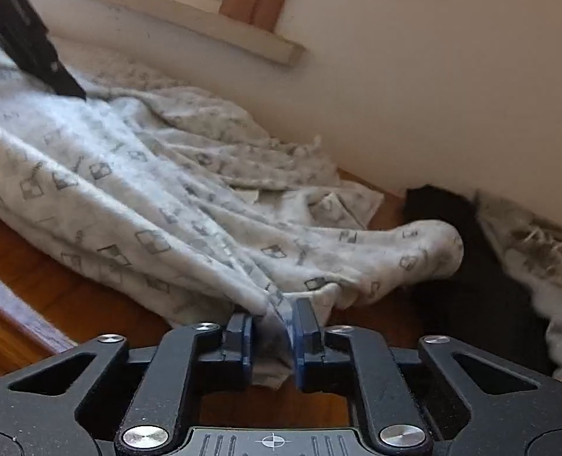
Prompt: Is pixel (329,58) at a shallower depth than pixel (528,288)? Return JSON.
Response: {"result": false}

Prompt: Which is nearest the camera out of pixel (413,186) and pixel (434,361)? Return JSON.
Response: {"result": "pixel (434,361)"}

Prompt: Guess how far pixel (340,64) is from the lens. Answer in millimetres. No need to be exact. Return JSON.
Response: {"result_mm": 470}

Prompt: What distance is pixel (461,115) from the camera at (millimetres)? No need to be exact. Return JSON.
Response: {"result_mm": 458}

